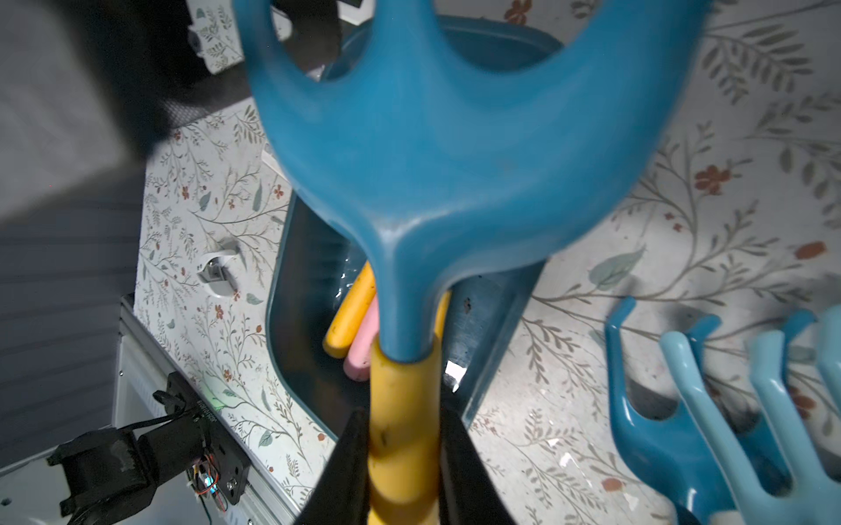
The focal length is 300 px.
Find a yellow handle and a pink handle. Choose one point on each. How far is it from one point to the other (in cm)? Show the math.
Yellow handle: pixel (346, 323), depth: about 23.4 cm
Pink handle: pixel (357, 362), depth: about 23.1 cm
Gap in the image plane: about 2.9 cm
Depth gap = 23.4 - 23.1 = 0.3 cm
Straight-line distance = sqrt(gap in the image plane^2 + depth gap^2) = sqrt(2.9^2 + 0.3^2) = 2.9 cm
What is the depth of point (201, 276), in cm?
35.9
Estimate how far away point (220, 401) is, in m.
0.394
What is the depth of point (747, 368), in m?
0.151
